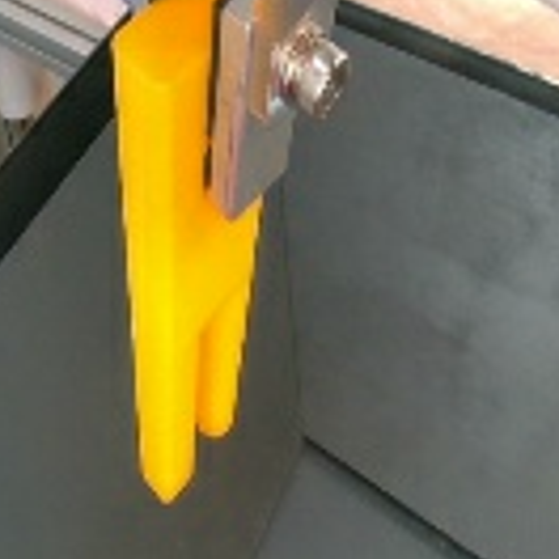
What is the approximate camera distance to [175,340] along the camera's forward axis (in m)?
0.18

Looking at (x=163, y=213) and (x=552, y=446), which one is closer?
(x=163, y=213)

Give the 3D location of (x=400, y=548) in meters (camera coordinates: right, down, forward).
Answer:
(0.074, 0.127, 0.436)

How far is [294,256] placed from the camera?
1.500ft

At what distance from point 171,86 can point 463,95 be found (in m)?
0.34

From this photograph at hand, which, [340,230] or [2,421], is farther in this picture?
[340,230]

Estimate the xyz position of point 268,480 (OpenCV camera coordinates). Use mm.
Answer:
(-8, 97, 432)

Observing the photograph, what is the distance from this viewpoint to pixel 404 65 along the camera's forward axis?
438 mm

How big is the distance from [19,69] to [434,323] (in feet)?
1.87

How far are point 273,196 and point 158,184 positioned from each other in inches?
12.34

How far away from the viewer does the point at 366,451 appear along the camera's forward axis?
1.461ft

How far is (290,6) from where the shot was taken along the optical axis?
11.3 centimetres

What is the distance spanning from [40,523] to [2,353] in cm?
6.6

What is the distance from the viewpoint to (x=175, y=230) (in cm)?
15.0

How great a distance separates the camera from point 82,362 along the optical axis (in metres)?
0.34

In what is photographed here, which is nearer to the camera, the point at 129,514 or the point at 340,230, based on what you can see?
the point at 129,514

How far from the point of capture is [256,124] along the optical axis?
0.422 ft

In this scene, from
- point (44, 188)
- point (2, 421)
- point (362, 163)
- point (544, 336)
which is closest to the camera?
point (2, 421)

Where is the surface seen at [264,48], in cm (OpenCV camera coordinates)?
(-0.3, -3.0, 11.5)

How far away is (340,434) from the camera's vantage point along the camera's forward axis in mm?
450

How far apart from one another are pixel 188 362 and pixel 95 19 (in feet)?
1.97

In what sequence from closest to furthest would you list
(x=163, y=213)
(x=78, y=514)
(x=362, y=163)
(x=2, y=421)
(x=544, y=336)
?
1. (x=163, y=213)
2. (x=2, y=421)
3. (x=78, y=514)
4. (x=544, y=336)
5. (x=362, y=163)

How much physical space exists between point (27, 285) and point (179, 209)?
0.20 metres
